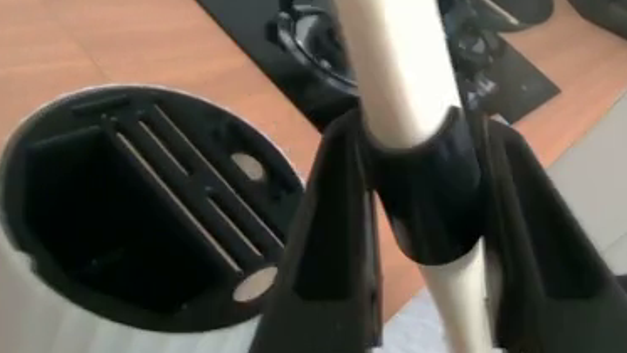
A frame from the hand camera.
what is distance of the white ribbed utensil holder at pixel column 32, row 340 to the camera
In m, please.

0.250

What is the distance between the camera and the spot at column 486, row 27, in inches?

35.8

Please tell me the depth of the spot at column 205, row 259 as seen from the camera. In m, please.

0.248

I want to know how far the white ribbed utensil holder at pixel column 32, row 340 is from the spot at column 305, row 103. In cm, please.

52.5

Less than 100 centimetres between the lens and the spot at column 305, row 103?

yep

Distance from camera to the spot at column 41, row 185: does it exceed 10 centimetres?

yep

